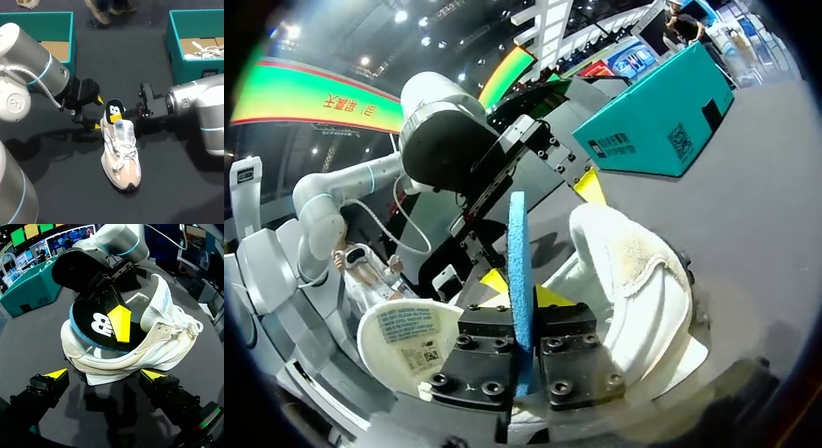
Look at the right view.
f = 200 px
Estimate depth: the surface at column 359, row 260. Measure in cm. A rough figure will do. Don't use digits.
Eighty-seven centimetres.

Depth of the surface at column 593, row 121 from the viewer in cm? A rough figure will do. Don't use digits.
Thirty-five centimetres.

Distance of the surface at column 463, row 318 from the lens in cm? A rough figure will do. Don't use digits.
Eight centimetres.

